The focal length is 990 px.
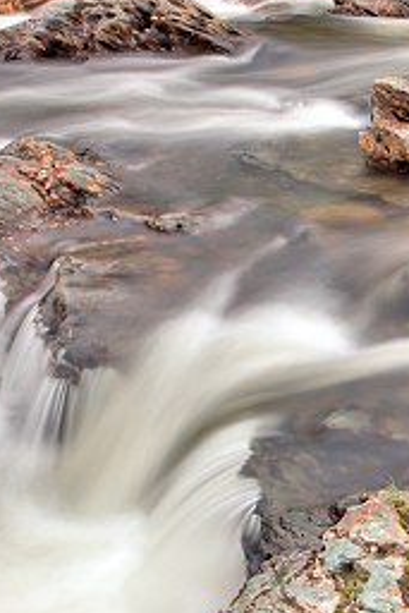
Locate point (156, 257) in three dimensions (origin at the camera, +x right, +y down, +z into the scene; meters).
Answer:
(-0.37, -0.37, 7.78)

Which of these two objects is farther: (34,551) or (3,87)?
(3,87)

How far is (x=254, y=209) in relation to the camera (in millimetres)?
8835

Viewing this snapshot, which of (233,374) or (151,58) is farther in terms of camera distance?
(151,58)

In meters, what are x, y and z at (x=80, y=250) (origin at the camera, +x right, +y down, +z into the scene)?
(-0.96, -0.42, 7.73)

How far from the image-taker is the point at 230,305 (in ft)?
24.0

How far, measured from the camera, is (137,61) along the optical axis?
14772 mm

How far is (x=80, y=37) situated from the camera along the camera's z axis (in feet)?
50.1

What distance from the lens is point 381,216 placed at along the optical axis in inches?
334

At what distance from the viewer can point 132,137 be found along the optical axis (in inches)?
424

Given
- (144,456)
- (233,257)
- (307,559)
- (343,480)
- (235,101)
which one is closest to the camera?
(307,559)

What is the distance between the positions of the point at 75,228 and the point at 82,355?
1.89m

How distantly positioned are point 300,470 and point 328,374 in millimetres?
1331

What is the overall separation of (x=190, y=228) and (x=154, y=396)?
2.27 meters

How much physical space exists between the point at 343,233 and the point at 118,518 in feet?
11.3

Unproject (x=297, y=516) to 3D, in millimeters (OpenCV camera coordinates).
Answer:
(442, 990, 4582)

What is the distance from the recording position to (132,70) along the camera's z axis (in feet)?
46.8

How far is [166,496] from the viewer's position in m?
5.67

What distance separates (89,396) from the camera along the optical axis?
6382 millimetres

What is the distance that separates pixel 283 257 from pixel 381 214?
1105 mm

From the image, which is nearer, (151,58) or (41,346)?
(41,346)

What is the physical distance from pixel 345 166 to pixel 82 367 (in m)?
4.33

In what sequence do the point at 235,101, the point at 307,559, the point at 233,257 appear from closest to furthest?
the point at 307,559, the point at 233,257, the point at 235,101
